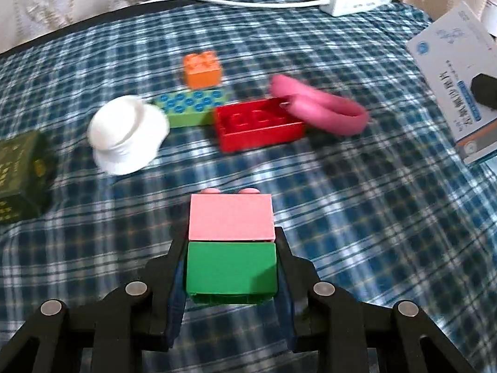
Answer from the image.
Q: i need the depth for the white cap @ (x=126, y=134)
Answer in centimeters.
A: Somewhere near 19.8cm.
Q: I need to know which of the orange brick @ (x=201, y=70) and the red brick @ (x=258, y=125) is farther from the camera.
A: That would be the orange brick.
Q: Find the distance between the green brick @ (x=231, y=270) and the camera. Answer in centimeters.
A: Estimated at 9.6cm.
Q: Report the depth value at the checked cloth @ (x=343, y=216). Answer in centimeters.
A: Roughly 18.1cm from the viewpoint.
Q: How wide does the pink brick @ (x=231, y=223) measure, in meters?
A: I'd estimate 0.018m.
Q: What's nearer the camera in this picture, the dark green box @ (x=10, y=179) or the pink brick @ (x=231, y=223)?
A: The closer one is the pink brick.
